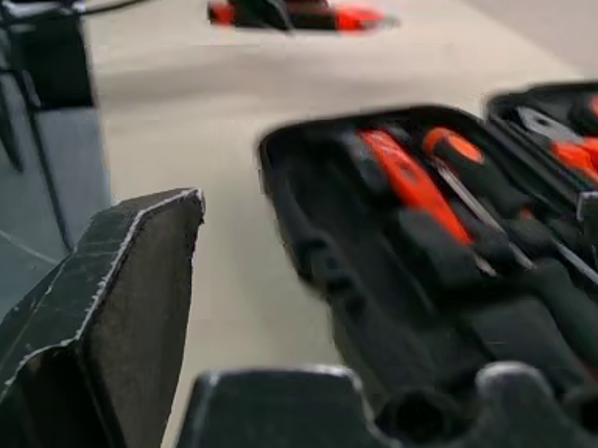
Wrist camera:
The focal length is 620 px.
Input: Compared to the point at (84,254), how much farther from the lens is the point at (542,243)? Round it. Write numbers in words.
Output: Eight inches.
Input: Is the point at (452,86) nearer the camera than the point at (42,350), or is it the reverse?
Output: The point at (42,350).
Input: Estimate how far from the lens the point at (234,408) is. Round it. Write numbers in words.
Output: Two inches.
Input: Tell me how far into the scene the point at (416,142) sits, measured from the camera. Round it. Write numbers in words.
Output: Fourteen inches.
Input: How far would I have to move to get from the point at (542,243) to the point at (234,408) in a straight line? Round it. Write numbers in words.
Output: Ten inches.
